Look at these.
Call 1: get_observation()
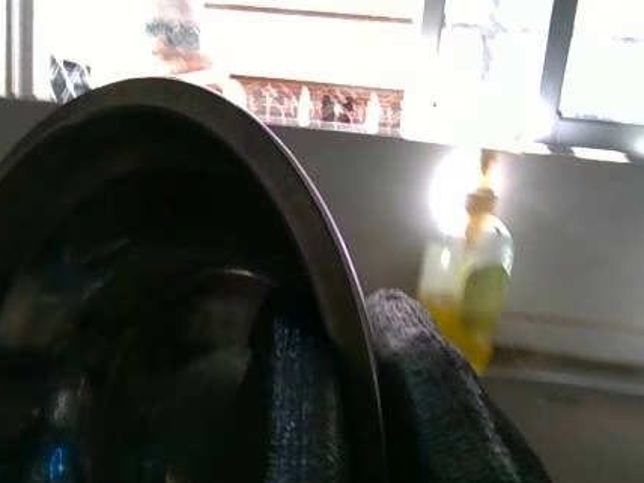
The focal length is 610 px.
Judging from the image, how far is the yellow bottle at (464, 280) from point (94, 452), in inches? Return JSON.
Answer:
{"result_in": 15.4}
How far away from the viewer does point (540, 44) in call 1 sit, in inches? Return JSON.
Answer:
{"result_in": 24.6}
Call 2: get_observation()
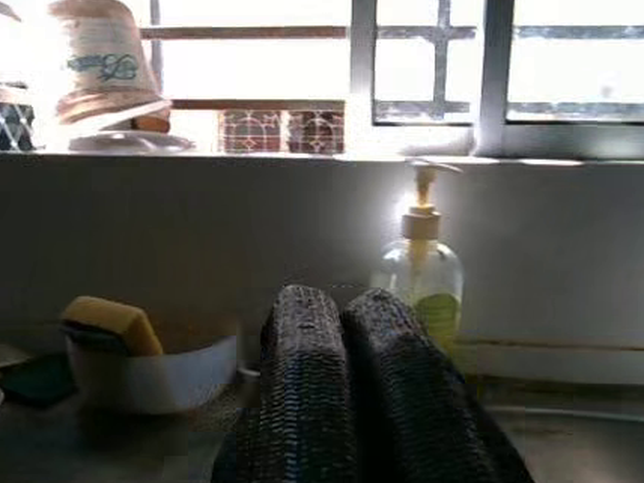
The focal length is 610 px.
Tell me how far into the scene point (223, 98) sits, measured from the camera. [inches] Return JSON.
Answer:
{"result_in": 30.8}
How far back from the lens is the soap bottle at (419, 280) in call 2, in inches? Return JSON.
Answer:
{"result_in": 18.4}
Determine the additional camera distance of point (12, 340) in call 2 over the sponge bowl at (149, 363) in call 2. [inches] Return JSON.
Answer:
{"result_in": 5.1}
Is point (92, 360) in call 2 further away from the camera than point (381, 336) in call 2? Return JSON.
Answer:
{"result": true}
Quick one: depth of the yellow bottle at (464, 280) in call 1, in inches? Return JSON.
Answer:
{"result_in": 20.0}
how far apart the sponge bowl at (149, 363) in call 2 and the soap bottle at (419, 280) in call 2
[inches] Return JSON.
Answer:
{"result_in": 8.2}
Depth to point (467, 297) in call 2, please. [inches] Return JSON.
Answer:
{"result_in": 21.0}
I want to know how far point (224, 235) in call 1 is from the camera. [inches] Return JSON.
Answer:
{"result_in": 5.5}
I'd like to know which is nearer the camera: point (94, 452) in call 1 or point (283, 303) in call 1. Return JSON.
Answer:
{"result": "point (283, 303) in call 1"}
